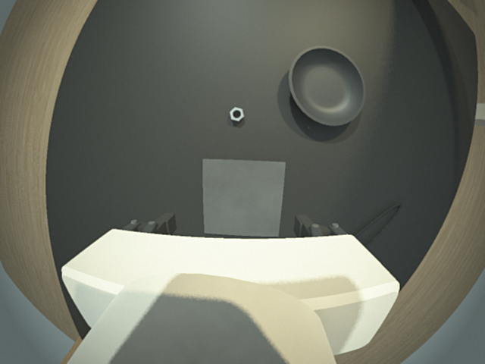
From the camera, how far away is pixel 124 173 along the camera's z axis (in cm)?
21.8

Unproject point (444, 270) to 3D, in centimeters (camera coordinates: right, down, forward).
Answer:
(216.0, 94.4, 111.8)

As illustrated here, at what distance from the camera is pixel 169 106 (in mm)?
197

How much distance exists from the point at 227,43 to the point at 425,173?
322 millimetres

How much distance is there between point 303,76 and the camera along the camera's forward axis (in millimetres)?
180

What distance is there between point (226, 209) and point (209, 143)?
7.6cm

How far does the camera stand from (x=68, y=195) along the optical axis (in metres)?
0.23

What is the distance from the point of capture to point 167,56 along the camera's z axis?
7.19 inches

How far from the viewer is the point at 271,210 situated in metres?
0.22

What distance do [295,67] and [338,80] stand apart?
0.05 metres

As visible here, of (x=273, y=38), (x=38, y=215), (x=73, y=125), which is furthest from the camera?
(x=38, y=215)

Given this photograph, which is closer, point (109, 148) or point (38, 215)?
point (109, 148)

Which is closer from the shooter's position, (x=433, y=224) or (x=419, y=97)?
(x=419, y=97)

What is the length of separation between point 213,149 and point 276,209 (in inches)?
3.78

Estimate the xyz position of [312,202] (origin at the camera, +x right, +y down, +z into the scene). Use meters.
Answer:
(0.082, 0.023, 0.217)

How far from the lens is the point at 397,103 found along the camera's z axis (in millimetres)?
182

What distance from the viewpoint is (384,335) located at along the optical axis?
1.35 m
